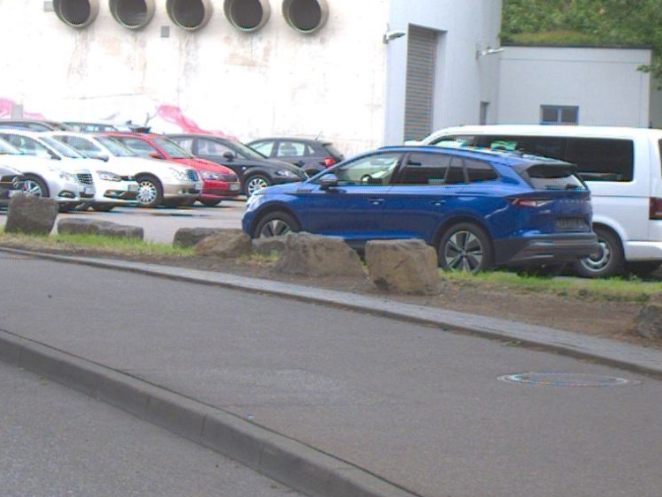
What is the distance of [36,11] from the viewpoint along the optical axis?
76380 millimetres

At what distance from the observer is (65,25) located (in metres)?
76.2

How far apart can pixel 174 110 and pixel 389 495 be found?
64.5m

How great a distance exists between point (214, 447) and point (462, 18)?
64737 mm

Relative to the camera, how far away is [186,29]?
7528cm

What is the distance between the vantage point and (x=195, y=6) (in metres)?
75.1

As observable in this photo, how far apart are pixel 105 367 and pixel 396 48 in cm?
5790

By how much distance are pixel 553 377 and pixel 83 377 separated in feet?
8.43

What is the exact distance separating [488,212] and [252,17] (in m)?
39.0

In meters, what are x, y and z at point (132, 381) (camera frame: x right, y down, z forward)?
(-1.01, 0.67, 15.34)

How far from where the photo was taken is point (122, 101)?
75.8 metres

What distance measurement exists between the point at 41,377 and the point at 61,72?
60.0 meters

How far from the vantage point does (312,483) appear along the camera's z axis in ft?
39.9

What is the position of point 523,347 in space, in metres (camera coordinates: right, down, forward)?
(1.12, 0.57, 17.81)

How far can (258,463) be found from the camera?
42.5 feet

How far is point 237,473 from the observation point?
1269 centimetres

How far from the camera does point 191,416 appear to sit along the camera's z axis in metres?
14.3

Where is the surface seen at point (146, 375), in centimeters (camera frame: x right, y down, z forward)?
(-94, 64, 1539)
